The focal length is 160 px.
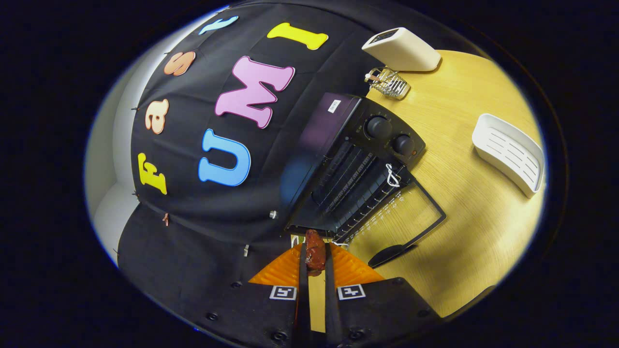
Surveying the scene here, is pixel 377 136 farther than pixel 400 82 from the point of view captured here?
No

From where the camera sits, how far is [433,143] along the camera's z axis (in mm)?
249

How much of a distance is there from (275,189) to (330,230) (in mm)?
553

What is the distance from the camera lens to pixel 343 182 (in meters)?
0.41

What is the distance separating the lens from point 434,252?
7.15 inches

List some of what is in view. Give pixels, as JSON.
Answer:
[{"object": "white tie", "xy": [391, 175]}, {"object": "small wire basket", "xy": [388, 82]}, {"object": "white slotted tray", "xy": [510, 153]}, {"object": "light wooden bench", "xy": [473, 208]}, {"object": "white boxy appliance", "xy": [401, 49]}]

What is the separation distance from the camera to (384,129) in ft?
0.65

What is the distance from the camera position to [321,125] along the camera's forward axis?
0.28m

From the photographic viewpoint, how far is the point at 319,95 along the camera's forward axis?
0.62 m

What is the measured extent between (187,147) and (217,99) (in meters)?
0.34

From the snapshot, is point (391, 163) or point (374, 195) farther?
point (374, 195)

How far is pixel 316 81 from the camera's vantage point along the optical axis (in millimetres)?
584

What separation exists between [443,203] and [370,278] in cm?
23.2

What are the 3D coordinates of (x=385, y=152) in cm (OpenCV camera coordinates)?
(11.7, -5.2, 23.7)

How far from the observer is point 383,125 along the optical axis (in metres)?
0.19

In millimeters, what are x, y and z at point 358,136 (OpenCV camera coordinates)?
(64, -73, 214)

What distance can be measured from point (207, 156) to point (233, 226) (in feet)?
1.84

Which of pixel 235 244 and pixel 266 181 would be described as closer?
pixel 266 181
